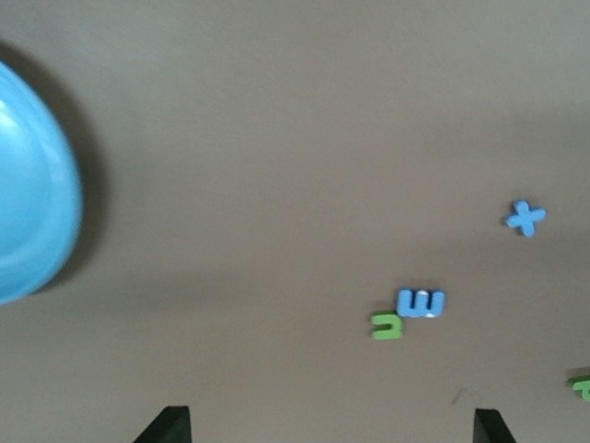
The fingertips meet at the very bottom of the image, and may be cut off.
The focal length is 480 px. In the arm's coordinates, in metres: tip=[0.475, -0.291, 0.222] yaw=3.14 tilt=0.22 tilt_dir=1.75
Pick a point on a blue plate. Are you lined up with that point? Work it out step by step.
Blue plate: at (21, 184)
Where the gripper would land: (336, 245)
Offset right in the picture ≈ -0.231 m
Offset up in the picture ≈ 0.057 m
Picture right, in the arm's axes = (cos(yaw), sin(yaw)) = (cos(3.14), sin(3.14)) = (-1.000, 0.002)
Picture up, in the arm's axes = (-sin(yaw), cos(yaw)) = (-0.002, -1.000)
Move = offset right * picture right + offset up * picture up = -0.231 * (-1.000, 0.002) + 0.057 * (-0.002, -1.000) = (0.231, -0.057) m
Goal = tip + move = (0.475, -0.291) + (0.231, -0.057) = (0.706, -0.348) m
Length of the move = sqrt(0.231^2 + (-0.057)^2) = 0.238 m
Lined up (within 0.02 m)? 0.238 >= 0.02, so no
